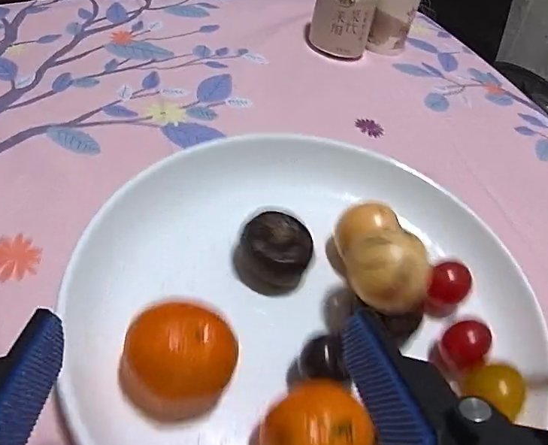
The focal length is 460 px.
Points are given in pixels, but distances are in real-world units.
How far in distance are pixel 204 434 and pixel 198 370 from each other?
0.04 meters

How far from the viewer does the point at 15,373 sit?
0.265 feet

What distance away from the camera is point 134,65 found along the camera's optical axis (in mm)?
394

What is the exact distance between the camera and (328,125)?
384mm

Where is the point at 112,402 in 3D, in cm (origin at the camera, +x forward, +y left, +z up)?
(17.6, 6.6, -7.7)

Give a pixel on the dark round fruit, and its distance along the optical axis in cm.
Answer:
(274, 252), 23.6 cm

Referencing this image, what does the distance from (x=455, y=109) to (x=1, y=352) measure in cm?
45.4

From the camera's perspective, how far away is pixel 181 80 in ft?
1.28

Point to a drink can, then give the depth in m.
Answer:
(343,12), 0.443 m

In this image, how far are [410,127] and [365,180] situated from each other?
14.1 cm

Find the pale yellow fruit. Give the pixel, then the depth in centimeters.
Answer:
(382, 260), 22.9 centimeters

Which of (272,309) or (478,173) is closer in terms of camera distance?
(272,309)

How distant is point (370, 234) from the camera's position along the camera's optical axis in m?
0.25

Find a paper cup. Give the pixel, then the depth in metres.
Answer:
[395, 12], 0.471 metres

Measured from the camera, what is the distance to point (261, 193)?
0.936ft

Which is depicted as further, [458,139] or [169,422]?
[458,139]

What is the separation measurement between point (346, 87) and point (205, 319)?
1.069 feet

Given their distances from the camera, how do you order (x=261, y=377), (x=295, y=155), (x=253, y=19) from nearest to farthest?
(x=261, y=377) → (x=295, y=155) → (x=253, y=19)

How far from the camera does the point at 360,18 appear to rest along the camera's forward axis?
448mm

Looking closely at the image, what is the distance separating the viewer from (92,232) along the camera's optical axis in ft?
0.69

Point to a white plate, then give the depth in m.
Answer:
(134, 201), 0.235 m

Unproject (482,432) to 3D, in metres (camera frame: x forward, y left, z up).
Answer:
(0.072, -0.039, -0.038)
